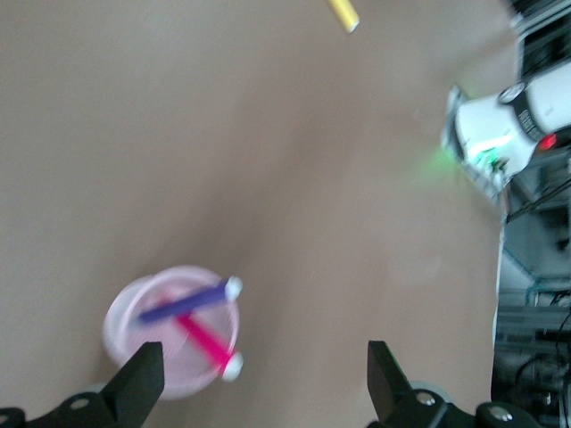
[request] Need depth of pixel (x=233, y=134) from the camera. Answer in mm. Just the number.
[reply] 442
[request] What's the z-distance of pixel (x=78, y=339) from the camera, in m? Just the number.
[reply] 0.305
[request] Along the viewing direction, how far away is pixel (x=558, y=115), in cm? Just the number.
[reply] 63.4
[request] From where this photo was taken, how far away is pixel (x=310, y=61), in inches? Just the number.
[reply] 21.9
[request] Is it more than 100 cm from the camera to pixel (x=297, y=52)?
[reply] No
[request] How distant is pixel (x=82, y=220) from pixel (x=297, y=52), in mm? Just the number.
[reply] 401
